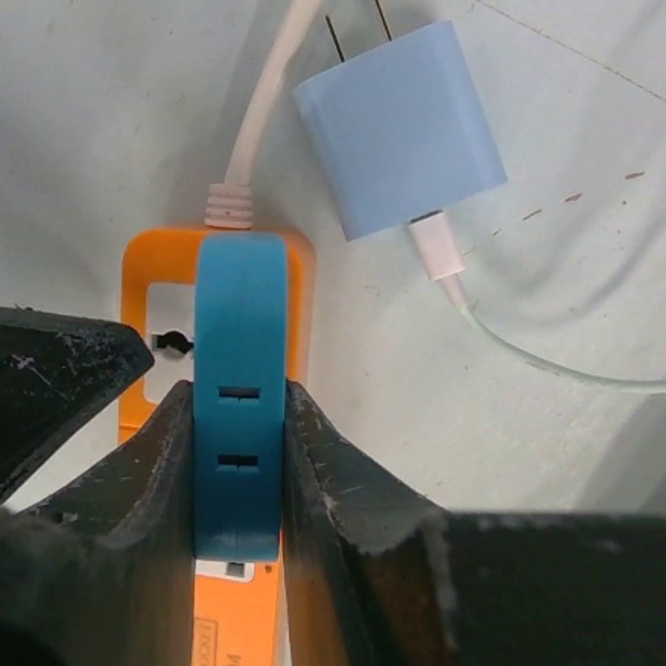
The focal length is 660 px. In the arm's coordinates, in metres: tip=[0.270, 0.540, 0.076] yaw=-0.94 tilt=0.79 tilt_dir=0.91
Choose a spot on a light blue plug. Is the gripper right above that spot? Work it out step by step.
Light blue plug: pixel (391, 111)
Spot straight below the gripper: (289, 352)
Offset right in the picture ≈ 0.031 m
Offset up in the picture ≈ 0.066 m
Picture right, in the arm's axes = (cos(yaw), sin(yaw)) = (cos(-0.94), sin(-0.94)) = (0.590, -0.808)
Picture up, in the arm's axes = (-sin(yaw), cos(yaw)) = (0.808, 0.590)
Move = offset right × picture right + offset up × picture up = 0.031 × (0.590, -0.808) + 0.066 × (0.808, 0.590) = (0.072, 0.014) m
Target = tip + move = (0.270, 0.540) + (0.072, 0.014) = (0.342, 0.554) m
Length of the move = √(0.072² + 0.014²) = 0.073 m
Lined up (within 0.02 m)? 0.073 ≥ 0.02, so no
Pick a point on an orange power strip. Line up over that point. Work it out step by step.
Orange power strip: pixel (234, 605)
Spot straight below the gripper: (289, 352)
Offset right in the picture ≈ -0.009 m
Offset up in the picture ≈ -0.068 m
Picture right, in the arm's axes = (cos(yaw), sin(yaw)) = (cos(-0.94), sin(-0.94)) = (0.590, -0.808)
Picture up, in the arm's axes = (-sin(yaw), cos(yaw)) = (0.808, 0.590)
Move = offset right × picture right + offset up × picture up = -0.009 × (0.590, -0.808) + (-0.068) × (0.808, 0.590) = (-0.060, -0.033) m
Target = tip + move = (0.270, 0.540) + (-0.060, -0.033) = (0.210, 0.507) m
Length of the move = √((-0.060)² + (-0.033)²) = 0.068 m
Lined up before the move (within 0.02 m)? 0.068 ≥ 0.02, so no
